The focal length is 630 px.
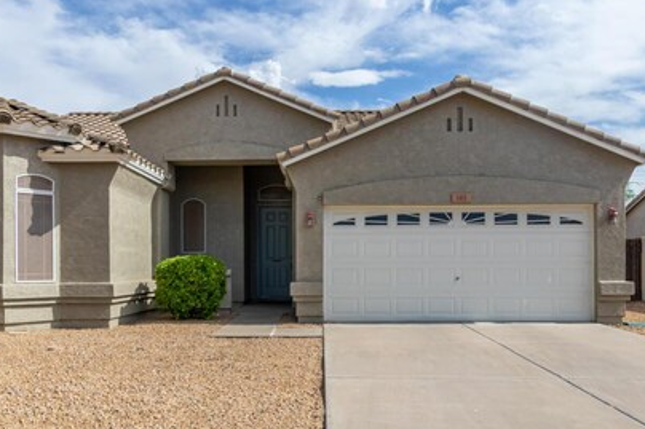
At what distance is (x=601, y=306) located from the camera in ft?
43.7

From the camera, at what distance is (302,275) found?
13.1 metres

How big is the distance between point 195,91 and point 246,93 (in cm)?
132

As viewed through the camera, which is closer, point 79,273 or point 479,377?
point 479,377

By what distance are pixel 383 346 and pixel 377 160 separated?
14.2ft

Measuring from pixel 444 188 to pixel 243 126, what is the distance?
5.73 meters

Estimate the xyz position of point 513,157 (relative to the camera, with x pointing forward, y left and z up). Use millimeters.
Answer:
(13257, -3836, 1163)

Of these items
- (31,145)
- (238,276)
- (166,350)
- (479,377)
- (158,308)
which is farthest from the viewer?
(238,276)

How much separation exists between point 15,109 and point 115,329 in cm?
496

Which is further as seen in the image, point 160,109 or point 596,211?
point 160,109

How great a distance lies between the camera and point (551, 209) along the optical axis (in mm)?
13451

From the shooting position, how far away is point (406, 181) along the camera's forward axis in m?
13.1

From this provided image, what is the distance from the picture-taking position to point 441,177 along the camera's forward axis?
43.0ft

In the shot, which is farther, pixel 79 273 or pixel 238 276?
pixel 238 276

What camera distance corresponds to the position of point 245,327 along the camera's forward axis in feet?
40.5

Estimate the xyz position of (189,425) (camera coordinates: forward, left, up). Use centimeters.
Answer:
(598, 130, -205)

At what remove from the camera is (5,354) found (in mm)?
9367

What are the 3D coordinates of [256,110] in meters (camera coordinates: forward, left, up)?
(16.24, 1.73, 2.69)

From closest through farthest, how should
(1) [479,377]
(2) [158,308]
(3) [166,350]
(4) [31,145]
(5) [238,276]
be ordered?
(1) [479,377], (3) [166,350], (4) [31,145], (2) [158,308], (5) [238,276]

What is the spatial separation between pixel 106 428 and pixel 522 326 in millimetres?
9248

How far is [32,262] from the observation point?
11.8m

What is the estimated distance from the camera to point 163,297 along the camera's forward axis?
1341 centimetres

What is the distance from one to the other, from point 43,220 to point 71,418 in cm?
687
